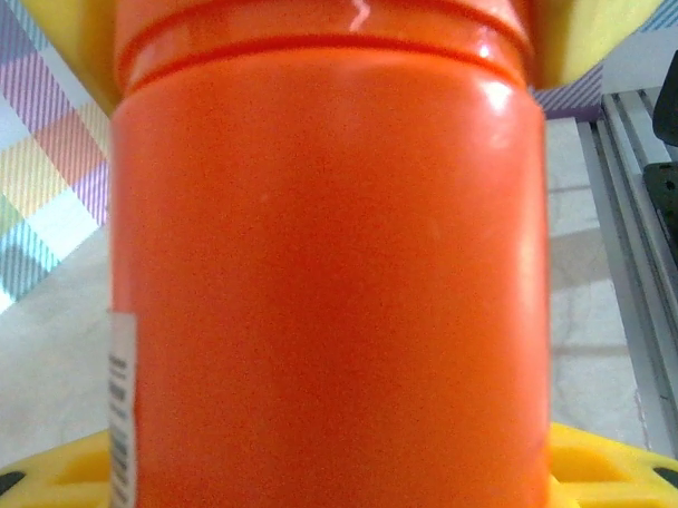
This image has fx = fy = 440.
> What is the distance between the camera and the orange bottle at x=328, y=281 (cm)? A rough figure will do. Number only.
4
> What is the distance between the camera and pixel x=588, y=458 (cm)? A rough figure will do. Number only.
7
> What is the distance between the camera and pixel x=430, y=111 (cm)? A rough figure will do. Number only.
5
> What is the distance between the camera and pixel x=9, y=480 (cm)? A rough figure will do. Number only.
6
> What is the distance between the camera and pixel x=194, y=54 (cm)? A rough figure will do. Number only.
5
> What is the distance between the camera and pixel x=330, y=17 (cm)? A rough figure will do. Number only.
4
